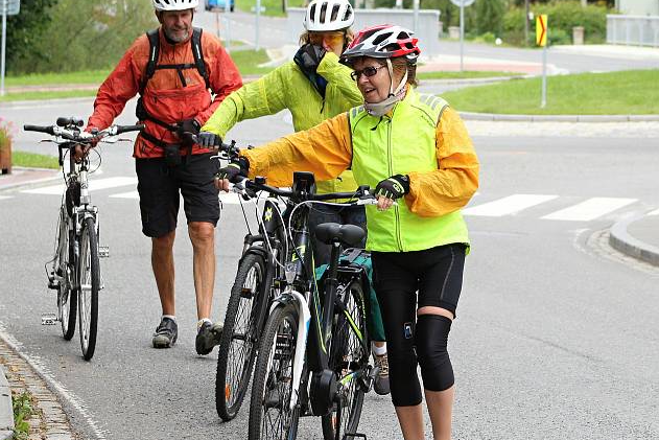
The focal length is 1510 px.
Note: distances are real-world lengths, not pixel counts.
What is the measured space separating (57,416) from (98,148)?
16.8 m

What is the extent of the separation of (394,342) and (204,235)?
2918mm

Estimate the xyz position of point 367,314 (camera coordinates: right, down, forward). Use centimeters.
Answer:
(16, 41, 658)

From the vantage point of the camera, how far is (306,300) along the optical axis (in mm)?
5970

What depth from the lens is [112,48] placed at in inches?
2066

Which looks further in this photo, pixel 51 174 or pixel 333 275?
pixel 51 174

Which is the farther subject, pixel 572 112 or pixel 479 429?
pixel 572 112

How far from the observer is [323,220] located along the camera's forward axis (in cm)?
725

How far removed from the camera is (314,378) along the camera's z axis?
19.5 ft

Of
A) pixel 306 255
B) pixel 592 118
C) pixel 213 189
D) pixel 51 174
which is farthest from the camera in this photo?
pixel 592 118

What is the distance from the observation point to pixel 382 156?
5.96 m

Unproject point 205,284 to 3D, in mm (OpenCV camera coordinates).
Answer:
(-715, 372, 8691)

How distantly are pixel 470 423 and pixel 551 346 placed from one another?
211cm

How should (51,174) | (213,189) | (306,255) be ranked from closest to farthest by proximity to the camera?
(306,255) < (213,189) < (51,174)

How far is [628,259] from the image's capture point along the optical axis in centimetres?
1319

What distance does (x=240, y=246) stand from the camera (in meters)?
13.5

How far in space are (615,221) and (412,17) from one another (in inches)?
1346

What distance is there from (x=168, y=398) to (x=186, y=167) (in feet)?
5.25

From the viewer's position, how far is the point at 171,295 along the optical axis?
8.98m

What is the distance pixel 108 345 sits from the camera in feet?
29.5

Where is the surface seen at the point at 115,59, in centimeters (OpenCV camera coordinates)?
(-748, -562, 5285)

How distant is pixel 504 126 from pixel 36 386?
20079 mm

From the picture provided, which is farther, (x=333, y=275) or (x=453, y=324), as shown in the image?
(x=453, y=324)
